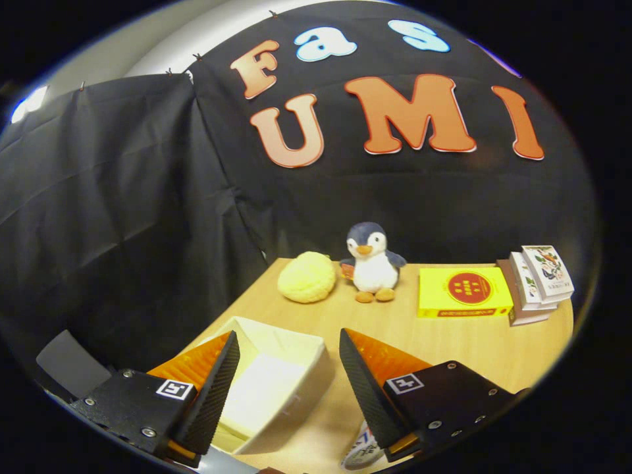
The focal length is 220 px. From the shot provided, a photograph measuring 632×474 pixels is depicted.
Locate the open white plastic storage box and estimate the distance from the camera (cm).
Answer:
(278,382), 33.8 cm

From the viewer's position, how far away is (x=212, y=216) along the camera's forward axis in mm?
947

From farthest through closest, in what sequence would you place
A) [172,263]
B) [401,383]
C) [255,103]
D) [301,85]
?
1. [172,263]
2. [255,103]
3. [301,85]
4. [401,383]

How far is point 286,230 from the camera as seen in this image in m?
1.01

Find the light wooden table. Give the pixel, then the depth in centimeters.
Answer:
[449,349], 33.1 centimeters

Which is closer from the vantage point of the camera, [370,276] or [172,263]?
[370,276]

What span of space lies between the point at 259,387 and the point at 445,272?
0.56m

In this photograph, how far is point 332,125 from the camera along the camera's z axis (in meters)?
0.64

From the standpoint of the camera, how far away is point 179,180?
0.84 metres

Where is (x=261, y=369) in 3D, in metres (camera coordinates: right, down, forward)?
(-0.105, 0.326, 0.369)

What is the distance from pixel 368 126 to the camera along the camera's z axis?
23.22 inches

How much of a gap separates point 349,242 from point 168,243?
0.79 meters

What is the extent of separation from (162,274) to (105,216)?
410 mm

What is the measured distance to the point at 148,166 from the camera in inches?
27.72

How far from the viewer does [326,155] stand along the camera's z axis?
715 millimetres

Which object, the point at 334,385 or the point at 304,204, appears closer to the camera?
the point at 334,385

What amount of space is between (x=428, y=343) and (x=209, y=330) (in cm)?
57.4

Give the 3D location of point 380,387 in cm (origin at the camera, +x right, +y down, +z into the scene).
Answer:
(3.3, 7.7, 7.2)

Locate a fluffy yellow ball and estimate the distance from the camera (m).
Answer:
[307,277], 0.539 m

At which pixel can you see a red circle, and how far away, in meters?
[464,292], 0.428 meters

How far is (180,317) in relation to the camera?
839mm
